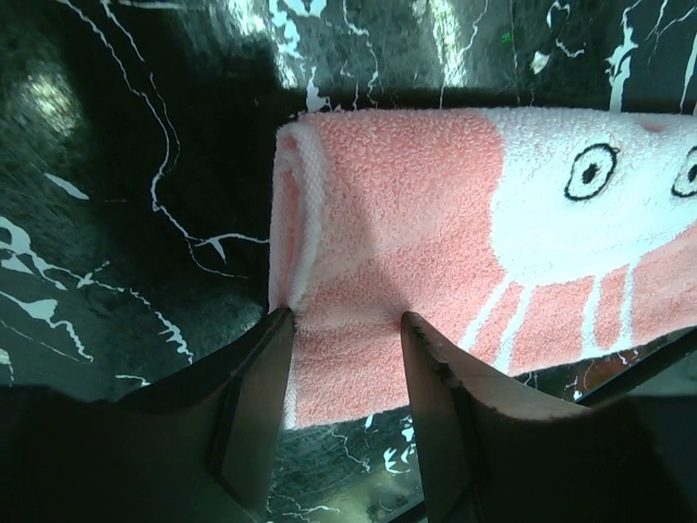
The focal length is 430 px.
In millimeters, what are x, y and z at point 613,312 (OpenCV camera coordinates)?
(127, 22, 202)

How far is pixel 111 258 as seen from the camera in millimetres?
120

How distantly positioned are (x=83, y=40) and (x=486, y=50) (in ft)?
0.350

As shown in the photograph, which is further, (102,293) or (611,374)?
(611,374)

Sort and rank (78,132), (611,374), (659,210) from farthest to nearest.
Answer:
1. (611,374)
2. (659,210)
3. (78,132)

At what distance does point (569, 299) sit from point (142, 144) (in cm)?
17.4

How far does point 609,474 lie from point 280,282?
0.342ft

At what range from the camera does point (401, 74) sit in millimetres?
122

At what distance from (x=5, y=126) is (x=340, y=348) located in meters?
0.108

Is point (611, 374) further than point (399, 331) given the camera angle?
Yes

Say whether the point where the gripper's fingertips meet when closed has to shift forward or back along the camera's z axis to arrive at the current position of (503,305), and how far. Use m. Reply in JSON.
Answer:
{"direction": "forward", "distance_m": 0.020}

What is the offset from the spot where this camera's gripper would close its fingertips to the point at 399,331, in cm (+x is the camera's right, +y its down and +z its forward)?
(1.9, 0.4, 0.3)

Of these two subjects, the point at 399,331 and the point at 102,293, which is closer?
the point at 102,293

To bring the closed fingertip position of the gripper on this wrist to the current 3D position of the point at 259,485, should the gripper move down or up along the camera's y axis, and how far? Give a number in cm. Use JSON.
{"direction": "down", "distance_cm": 3.6}

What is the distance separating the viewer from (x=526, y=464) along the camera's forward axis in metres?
0.051

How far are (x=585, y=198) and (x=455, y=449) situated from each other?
109 millimetres

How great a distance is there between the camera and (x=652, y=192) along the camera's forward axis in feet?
0.509

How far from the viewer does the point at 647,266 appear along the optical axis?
0.194m

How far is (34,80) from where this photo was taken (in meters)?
0.091

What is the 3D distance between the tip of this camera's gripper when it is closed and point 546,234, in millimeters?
77

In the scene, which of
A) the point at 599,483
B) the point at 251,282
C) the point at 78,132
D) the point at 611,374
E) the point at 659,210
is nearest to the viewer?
the point at 599,483

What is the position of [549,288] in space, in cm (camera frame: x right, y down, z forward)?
(8.3, 0.9, 17.5)

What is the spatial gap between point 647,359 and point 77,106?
387mm

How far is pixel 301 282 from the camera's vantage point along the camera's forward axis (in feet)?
0.411

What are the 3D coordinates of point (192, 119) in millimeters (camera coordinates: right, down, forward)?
(-40, -37, 108)

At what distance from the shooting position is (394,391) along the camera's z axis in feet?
0.544

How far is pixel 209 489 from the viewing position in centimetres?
7.0
